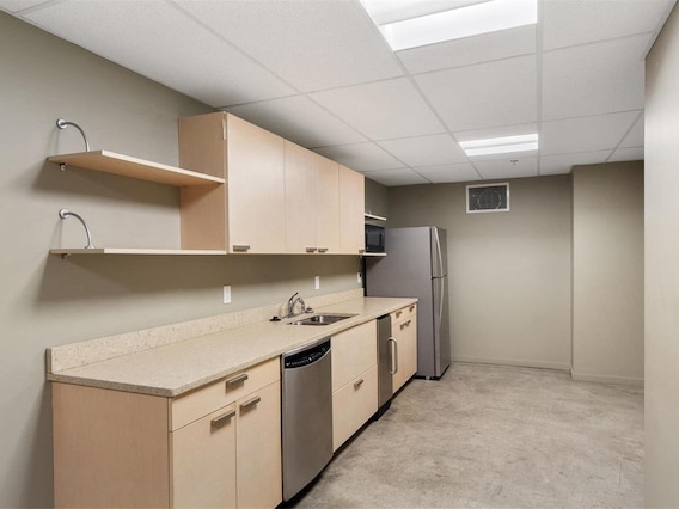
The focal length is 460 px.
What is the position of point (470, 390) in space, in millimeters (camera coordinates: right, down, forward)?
(1318, 1368, 4662)

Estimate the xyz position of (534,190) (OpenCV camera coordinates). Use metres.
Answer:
(2.34, -0.77, 5.56)

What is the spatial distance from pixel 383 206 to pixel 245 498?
14.5ft

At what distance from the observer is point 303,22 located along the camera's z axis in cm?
183

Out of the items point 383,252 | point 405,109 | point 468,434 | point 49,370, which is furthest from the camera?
point 383,252

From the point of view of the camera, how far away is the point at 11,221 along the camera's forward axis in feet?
5.69

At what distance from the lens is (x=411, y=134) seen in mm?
3508

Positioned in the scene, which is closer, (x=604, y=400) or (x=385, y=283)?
(x=604, y=400)

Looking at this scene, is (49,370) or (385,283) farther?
(385,283)

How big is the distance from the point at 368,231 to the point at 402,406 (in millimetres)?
1727

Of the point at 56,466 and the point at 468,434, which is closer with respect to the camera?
the point at 56,466

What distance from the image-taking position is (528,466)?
2983 mm

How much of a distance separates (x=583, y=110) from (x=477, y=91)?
89 centimetres

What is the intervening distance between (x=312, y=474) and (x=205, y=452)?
1002 mm

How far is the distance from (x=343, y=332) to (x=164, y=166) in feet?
5.42

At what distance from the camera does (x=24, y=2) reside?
64.8 inches

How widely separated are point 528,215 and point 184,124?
4.38 meters

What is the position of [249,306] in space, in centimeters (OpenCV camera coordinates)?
(-63, 36, 319)

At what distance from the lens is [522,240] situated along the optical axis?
5.62 meters

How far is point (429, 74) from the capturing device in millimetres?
2387

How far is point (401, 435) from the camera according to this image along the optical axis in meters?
3.49

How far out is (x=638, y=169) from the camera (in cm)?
473

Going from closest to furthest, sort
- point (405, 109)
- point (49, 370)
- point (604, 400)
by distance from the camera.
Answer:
1. point (49, 370)
2. point (405, 109)
3. point (604, 400)
